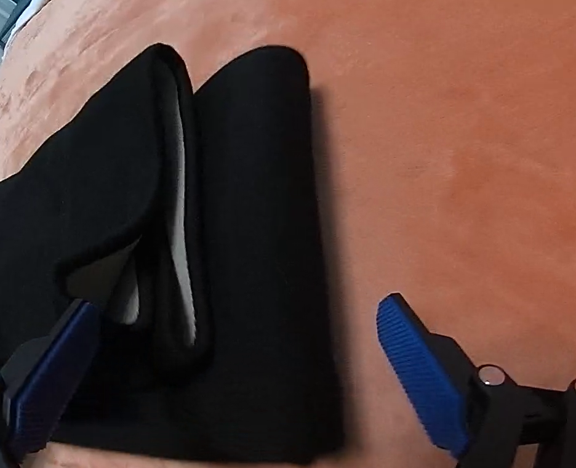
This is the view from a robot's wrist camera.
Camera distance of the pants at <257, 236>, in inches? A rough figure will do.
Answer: Somewhere near 5 inches.
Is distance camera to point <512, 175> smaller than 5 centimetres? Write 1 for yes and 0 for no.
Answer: 0
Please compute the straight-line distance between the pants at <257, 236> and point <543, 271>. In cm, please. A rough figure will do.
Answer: Looks like 11 centimetres.
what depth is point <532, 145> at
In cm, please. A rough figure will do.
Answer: Roughly 12 centimetres.
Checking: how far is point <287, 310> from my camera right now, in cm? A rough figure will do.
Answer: Approximately 13 centimetres.
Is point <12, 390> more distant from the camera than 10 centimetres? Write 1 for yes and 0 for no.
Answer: 0
